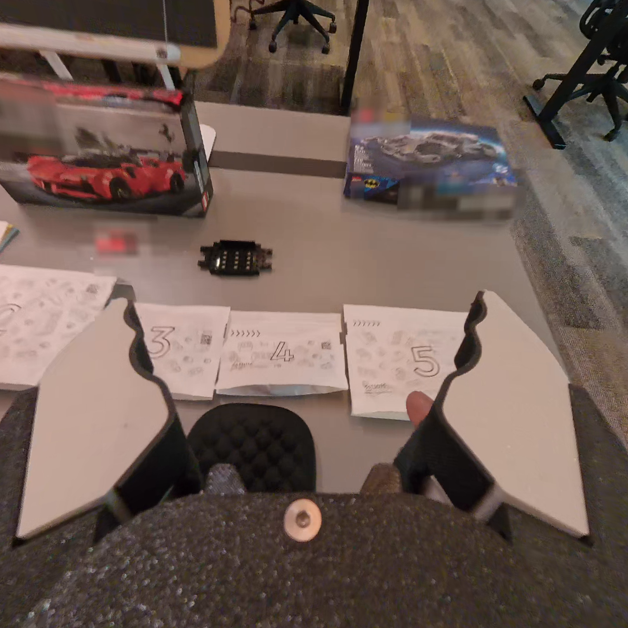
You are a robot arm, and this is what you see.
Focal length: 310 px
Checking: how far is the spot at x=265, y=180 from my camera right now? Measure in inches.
19.8 inches
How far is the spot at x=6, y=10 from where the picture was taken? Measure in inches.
12.9 inches
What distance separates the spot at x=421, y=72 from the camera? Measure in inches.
87.0 inches
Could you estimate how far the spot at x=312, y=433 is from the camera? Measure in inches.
12.8 inches
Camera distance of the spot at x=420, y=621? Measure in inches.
1.6 inches
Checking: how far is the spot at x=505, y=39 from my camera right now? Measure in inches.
103.6 inches
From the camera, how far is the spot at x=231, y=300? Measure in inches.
15.3 inches
